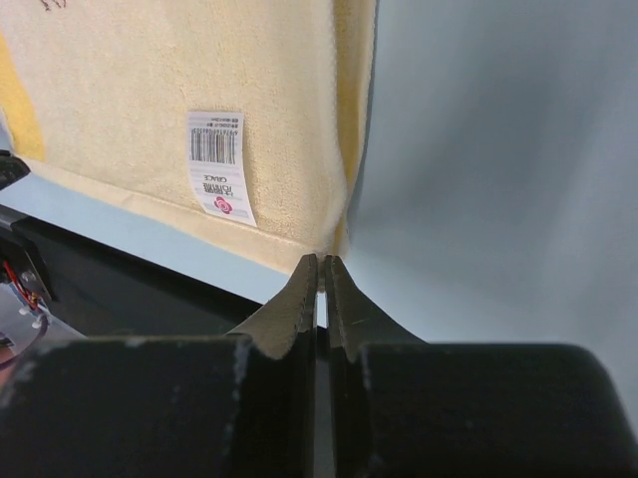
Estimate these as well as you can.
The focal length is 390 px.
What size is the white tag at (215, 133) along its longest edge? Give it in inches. 2.0in
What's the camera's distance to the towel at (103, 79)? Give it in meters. 0.203m
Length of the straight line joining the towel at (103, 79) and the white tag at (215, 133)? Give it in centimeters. 7.9cm
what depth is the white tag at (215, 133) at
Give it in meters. 0.175m
